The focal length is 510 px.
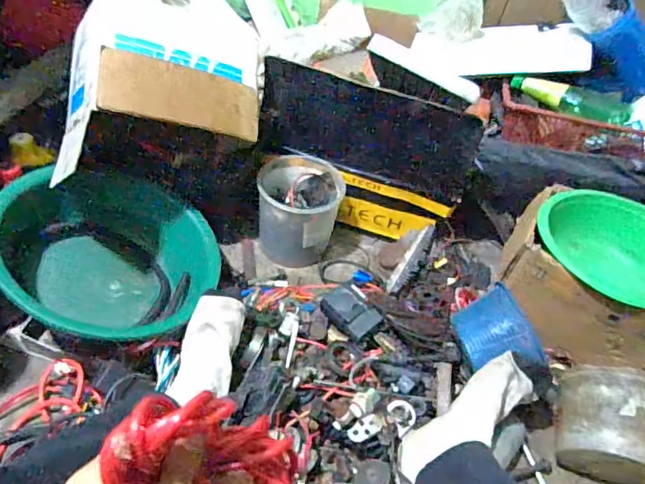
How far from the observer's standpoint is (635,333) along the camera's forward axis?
0.860m

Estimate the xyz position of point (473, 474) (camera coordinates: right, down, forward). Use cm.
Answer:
(19.4, 30.0, 66.8)

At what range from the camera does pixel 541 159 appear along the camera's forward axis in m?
1.055

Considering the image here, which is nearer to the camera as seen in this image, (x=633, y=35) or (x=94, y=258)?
(x=94, y=258)

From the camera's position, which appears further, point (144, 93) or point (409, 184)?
point (409, 184)

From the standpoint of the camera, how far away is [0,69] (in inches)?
30.66

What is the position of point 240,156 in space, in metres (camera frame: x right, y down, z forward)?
(-0.164, -0.170, 1.005)

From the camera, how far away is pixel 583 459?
0.794m

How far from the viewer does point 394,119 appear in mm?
1011

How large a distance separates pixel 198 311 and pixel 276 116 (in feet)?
1.390

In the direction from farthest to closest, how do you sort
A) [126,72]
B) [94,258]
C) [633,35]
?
1. [633,35]
2. [94,258]
3. [126,72]

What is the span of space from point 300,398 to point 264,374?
7.4 centimetres

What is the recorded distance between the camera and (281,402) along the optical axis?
2.384 ft

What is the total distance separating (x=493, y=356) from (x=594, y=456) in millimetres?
203

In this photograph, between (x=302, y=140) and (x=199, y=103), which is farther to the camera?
(x=302, y=140)

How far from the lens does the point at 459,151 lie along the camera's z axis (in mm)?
1018

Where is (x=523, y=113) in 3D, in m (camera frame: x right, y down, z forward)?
(0.401, -0.259, 1.044)

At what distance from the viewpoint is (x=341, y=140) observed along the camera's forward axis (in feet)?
3.378

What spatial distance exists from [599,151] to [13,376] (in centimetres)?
113.3

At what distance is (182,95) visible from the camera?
2.537ft

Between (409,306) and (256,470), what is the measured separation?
64.6 centimetres

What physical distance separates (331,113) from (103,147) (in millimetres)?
437

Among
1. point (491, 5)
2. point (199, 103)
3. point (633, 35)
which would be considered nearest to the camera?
point (199, 103)
